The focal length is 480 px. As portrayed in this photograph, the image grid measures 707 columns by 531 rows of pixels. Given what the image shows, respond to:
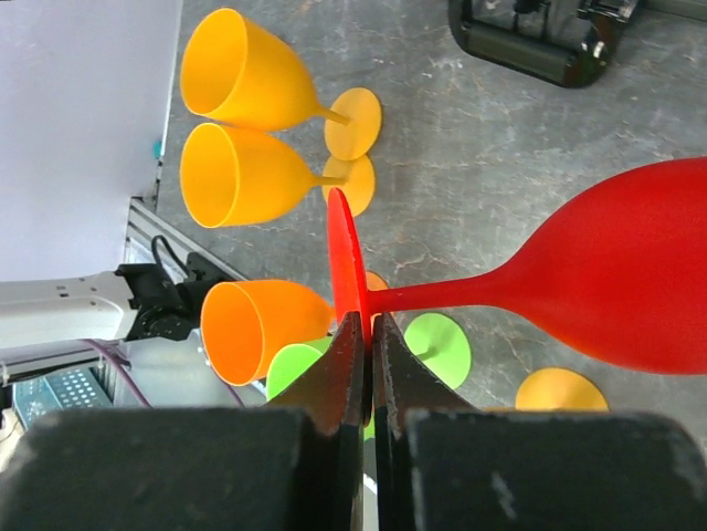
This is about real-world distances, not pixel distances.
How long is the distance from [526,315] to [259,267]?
49.6 cm

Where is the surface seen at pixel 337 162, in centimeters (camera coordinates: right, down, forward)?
(-1.7, -11.0, 51.2)

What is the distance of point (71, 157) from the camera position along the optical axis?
74.9cm

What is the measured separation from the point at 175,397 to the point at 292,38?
575mm

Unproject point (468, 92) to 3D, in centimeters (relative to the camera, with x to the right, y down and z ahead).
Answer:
(10.0, -14.9, 40.8)

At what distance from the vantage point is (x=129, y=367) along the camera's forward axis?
2.928ft

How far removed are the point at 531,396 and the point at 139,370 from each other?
0.723 meters

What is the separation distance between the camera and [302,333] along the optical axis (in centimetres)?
37.7

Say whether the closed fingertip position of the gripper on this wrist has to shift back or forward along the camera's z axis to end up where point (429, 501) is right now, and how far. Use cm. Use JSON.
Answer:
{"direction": "back", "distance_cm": 11.8}

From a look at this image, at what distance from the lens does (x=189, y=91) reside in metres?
0.390

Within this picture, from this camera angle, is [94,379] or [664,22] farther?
[94,379]

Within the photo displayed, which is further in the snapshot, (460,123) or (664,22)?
(460,123)

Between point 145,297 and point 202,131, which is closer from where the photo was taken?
point 202,131

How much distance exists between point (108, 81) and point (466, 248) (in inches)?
24.91

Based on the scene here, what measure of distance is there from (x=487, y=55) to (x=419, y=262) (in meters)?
0.188

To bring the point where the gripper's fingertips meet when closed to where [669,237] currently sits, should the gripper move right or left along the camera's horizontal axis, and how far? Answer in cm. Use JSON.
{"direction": "right", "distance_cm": 8.7}

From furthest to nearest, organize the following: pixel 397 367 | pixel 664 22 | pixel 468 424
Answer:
pixel 664 22
pixel 397 367
pixel 468 424

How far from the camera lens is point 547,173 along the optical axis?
1.209 feet

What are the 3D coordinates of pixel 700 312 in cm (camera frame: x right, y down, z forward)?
(10.1, 1.4, 13.3)

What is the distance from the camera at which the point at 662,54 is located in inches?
12.24

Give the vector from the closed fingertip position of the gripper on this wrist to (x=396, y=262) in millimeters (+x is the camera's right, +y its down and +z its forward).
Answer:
(37, -20, 324)

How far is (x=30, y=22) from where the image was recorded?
65.0cm

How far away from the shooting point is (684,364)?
5.55 inches

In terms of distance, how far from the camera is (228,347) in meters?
0.408

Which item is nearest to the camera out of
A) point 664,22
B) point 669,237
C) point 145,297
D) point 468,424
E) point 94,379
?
point 468,424

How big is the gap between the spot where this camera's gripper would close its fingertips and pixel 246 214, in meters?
0.258

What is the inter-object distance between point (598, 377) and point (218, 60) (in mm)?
393
